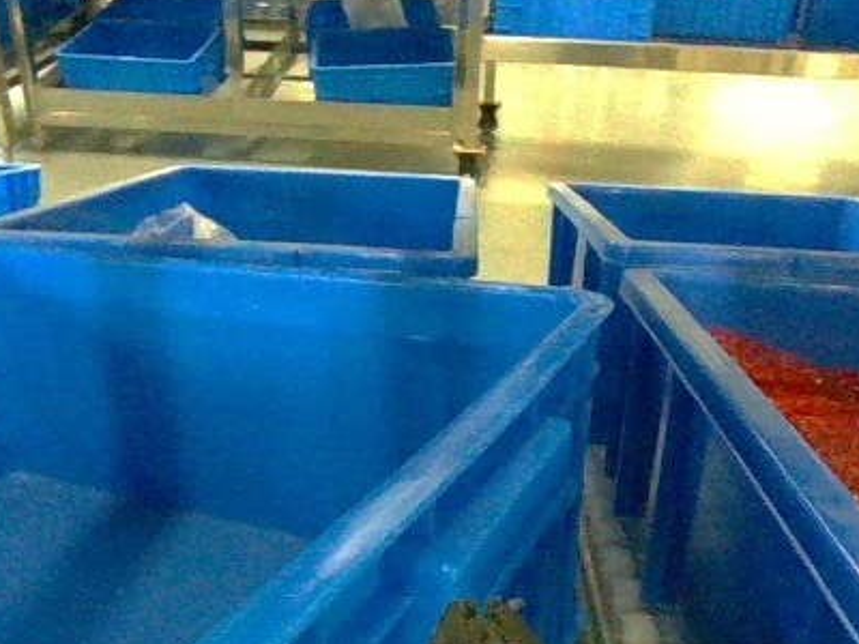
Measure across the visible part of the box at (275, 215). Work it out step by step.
True span ≈ 34.7 cm
Opposite edges: (65, 201), (474, 229)
Apparent span = √((474 − 65)² + (229 − 201)²) = 410 px
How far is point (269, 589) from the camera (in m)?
0.165
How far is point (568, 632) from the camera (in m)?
0.385
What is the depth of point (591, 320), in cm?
35.0
